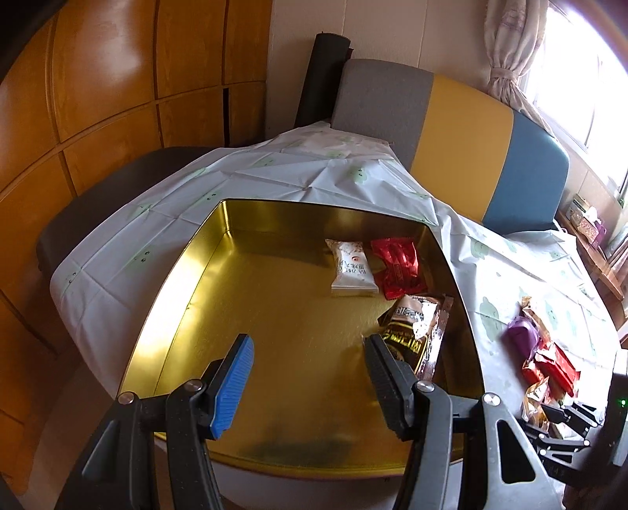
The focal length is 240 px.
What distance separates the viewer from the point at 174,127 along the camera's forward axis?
698mm

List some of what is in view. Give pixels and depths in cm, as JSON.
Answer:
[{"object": "brown packet", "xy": [415, 325], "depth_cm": 18.4}, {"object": "white packet", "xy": [351, 269], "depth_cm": 26.5}, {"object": "gold-lined box", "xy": [188, 283], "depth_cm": 23.5}, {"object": "red packet", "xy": [398, 267], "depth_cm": 25.3}]

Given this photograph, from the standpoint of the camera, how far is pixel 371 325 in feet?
0.770

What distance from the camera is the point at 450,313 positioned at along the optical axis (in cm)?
21.1

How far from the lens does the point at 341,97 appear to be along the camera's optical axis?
2.647 ft

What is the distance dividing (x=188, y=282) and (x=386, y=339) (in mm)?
202

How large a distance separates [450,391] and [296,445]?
146mm

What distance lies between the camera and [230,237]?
0.312m

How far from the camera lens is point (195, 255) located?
0.796 ft

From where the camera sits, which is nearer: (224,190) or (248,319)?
(248,319)

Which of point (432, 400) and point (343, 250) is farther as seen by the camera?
point (343, 250)

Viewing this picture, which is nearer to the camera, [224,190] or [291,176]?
[224,190]

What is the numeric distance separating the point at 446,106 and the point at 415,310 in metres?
0.941

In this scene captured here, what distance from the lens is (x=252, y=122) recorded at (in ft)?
3.729

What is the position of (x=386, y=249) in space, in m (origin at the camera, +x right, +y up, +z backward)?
(0.091, 0.028, -0.270)

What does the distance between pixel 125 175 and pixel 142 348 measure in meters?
0.595

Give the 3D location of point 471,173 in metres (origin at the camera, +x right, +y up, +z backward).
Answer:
(0.659, 0.407, -0.746)

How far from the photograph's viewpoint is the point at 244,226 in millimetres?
315
